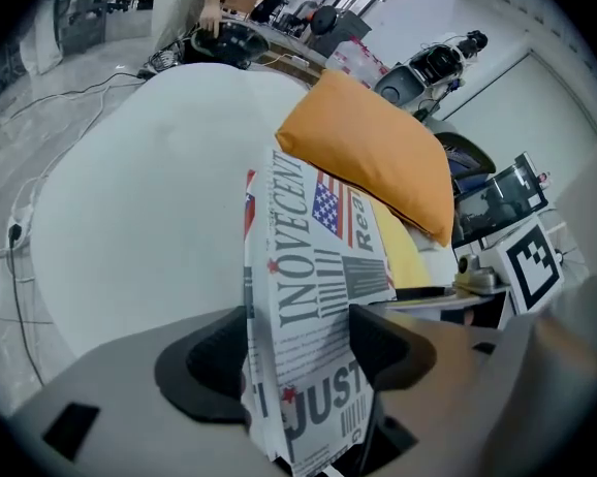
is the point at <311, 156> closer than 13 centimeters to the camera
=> no
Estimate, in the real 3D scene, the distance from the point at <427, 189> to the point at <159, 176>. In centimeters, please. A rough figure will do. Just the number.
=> 47
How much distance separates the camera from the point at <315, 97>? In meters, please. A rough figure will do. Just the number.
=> 0.25
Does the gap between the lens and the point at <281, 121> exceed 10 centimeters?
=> yes
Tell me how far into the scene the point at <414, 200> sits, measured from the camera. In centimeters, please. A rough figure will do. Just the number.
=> 29
